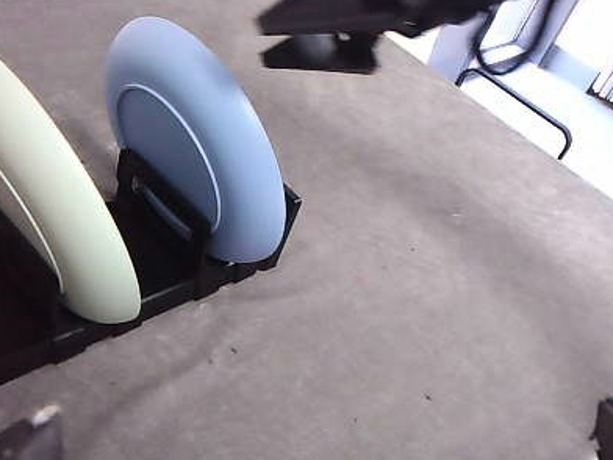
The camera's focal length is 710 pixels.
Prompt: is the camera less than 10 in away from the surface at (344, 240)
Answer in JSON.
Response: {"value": false}

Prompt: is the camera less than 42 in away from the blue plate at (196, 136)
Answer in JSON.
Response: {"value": true}

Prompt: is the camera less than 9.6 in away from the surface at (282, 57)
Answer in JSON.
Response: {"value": false}

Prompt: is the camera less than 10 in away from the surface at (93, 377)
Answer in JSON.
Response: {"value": false}

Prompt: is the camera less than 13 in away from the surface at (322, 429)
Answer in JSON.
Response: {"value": false}

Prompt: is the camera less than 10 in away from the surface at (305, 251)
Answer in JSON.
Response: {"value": false}

